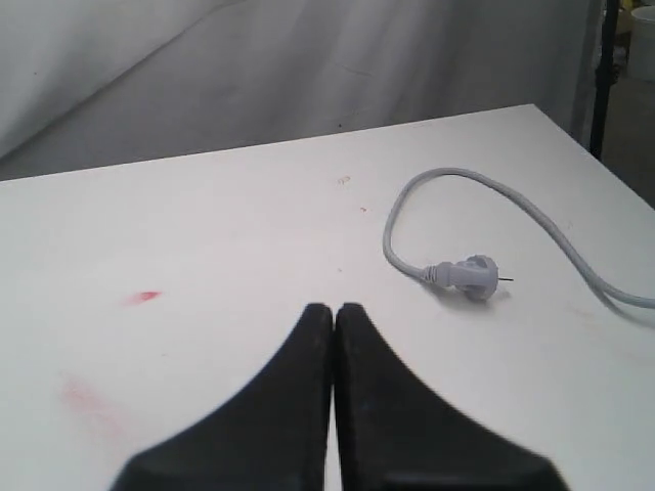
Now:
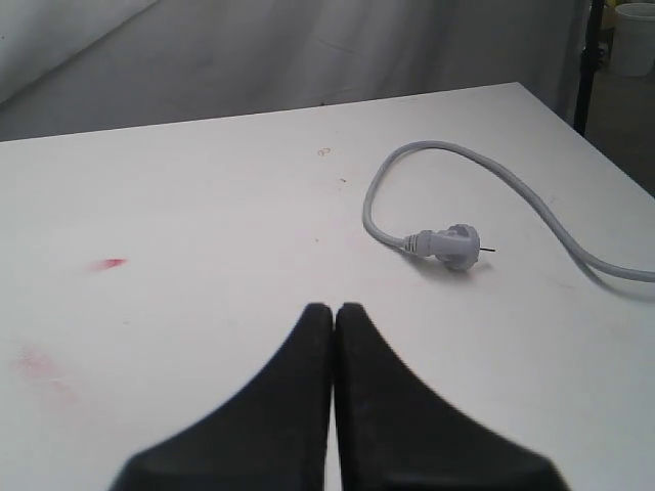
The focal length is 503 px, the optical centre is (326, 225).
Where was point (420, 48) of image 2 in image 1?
[434, 69]
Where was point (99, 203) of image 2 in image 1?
[133, 236]
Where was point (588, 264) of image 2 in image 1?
[604, 292]
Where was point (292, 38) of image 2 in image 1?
[309, 64]
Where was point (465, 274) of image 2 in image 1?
[484, 304]
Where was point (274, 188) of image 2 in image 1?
[297, 218]
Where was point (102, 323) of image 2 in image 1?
[141, 355]
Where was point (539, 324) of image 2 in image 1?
[558, 353]
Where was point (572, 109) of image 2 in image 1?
[588, 125]
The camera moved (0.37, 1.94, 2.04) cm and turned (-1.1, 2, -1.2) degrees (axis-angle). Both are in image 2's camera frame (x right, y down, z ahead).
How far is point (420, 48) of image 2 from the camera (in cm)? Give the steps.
In image 1: (434, 69)
Lens distortion: small
Without the rotation = (434, 69) rotated by (1.1, -2, 1.2) degrees = (420, 62)
Disparity in y = 62 - 48 = 14 px
Pixels from centre = 62 - 225 = -163 px
Depth = (focal length * move down - pixels from centre * move ahead) / disparity = (503 * 1.94 - (-163) * 2.04) / 14 = (975.82 - (-332.52)) / 14 = 1308.34 / 14 = 93.5 cm
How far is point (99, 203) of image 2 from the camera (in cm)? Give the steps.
In image 1: (133, 236)
Lens distortion: small
Without the rotation = (133, 236) rotated by (1.1, -2, 1.2) degrees = (113, 222)
Disparity in y = 222 - 203 = 19 px
Pixels from centre = 222 - 225 = -3 px
Depth = (focal length * move down - pixels from centre * move ahead) / disparity = (503 * 1.94 - (-3) * 2.04) / 19 = (975.82 - (-6.12)) / 19 = 981.94 / 19 = 51.7 cm
